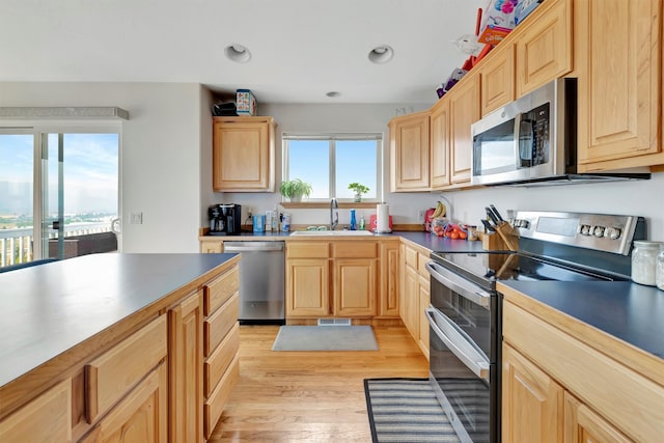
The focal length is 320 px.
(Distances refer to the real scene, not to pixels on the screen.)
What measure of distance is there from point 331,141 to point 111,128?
7.31 ft

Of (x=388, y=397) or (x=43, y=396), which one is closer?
(x=43, y=396)

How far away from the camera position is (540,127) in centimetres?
138

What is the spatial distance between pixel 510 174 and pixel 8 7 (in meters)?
3.67

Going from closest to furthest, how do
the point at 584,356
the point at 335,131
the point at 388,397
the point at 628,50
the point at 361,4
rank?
1. the point at 584,356
2. the point at 628,50
3. the point at 388,397
4. the point at 361,4
5. the point at 335,131

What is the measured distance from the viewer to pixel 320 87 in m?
3.19

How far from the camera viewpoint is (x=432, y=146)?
2.91m

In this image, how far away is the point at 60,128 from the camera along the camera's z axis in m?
3.10

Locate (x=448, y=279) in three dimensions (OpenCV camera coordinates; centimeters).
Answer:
(57, 28, 155)

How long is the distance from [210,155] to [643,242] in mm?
3235

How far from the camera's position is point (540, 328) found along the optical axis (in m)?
0.95

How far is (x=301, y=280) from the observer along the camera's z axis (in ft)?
9.96

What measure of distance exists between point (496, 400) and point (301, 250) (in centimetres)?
208

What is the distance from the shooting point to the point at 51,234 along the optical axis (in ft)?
10.2

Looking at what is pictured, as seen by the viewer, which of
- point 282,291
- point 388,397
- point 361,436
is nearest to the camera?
point 361,436

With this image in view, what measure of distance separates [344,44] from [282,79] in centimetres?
71

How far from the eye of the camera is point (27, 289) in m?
1.02

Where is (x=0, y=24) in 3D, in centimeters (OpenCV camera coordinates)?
(-260, -155, 248)

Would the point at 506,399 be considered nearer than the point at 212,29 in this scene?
Yes

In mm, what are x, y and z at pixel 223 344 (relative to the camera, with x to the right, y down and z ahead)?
(-566, 644, 1654)

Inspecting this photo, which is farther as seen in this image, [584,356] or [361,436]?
[361,436]

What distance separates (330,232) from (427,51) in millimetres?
1875

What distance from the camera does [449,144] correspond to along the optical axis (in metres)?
2.48
